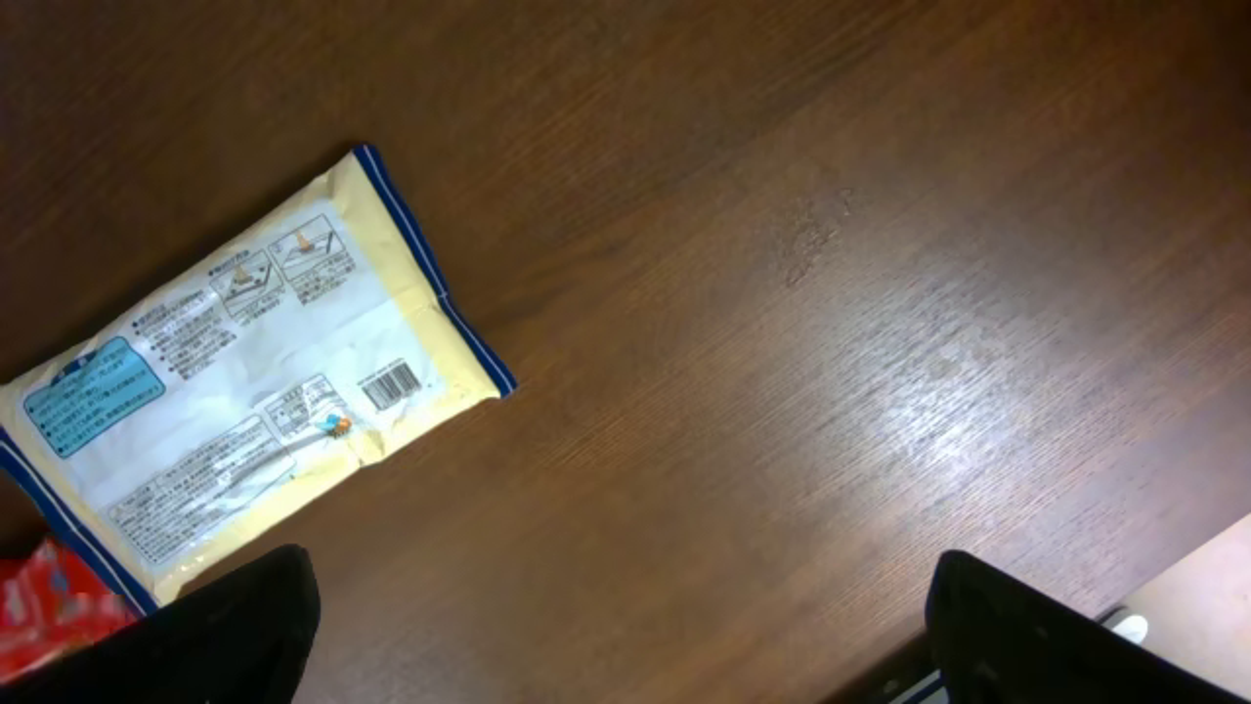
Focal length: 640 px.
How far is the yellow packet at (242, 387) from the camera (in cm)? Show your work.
Actual size ≈ 22.6 cm
Edges: (42, 509), (439, 267)
Apparent size = √((439 - 42)² + (509 - 267)²) = 465 px
Distance = focal length · actual size / apparent size = 640 · 22.6 / 465 = 31.1 cm
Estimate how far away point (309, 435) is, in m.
0.310
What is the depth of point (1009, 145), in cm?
33.8
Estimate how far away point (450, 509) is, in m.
0.355
